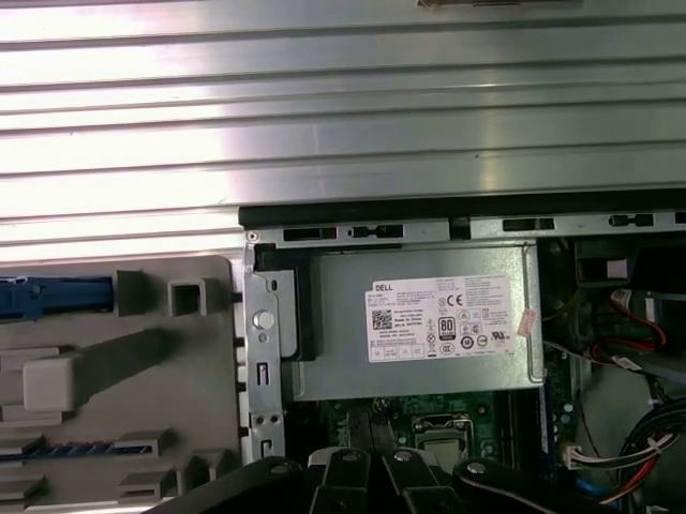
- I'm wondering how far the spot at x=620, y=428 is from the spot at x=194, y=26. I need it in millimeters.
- 525 millimeters
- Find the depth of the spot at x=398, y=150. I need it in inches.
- 15.1 inches
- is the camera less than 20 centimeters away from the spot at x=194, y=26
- no
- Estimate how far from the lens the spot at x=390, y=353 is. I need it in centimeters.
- 22.2 centimeters
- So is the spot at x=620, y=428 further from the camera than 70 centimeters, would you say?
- no
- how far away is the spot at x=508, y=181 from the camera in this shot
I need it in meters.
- 0.386 meters
